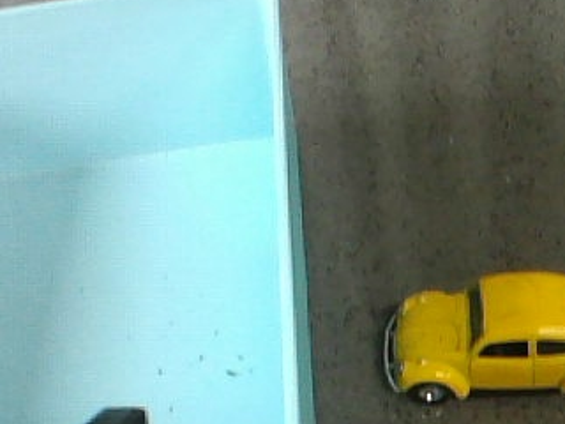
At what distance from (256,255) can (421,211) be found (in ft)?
0.293

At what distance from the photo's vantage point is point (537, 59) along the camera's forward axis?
0.522 metres

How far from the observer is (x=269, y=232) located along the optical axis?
18.19 inches

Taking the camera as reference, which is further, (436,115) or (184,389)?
(436,115)

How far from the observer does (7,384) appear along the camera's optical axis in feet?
1.405

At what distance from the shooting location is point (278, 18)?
1.344 feet

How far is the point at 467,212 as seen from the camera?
447mm

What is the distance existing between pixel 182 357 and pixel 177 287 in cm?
4.5

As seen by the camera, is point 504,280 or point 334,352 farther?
point 334,352

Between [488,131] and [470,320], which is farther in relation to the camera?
[488,131]

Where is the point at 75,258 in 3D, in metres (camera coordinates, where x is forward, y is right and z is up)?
(0.478, -0.109, -0.025)

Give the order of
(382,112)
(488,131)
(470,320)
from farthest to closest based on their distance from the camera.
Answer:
(382,112) → (488,131) → (470,320)

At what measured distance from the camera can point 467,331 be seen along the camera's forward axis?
1.186 ft

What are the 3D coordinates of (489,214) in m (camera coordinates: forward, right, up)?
(0.442, 0.108, -0.001)

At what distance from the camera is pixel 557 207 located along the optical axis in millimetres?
435

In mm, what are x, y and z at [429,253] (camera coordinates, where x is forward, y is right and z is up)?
(433, 74, -21)

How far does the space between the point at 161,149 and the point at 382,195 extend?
0.138 metres

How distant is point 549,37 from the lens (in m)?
0.535

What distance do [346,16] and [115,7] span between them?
18.8 centimetres

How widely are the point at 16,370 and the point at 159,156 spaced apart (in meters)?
0.150

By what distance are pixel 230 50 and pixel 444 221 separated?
14.7cm

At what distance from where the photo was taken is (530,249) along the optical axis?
1.379ft

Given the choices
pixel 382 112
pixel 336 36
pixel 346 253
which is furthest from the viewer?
pixel 336 36
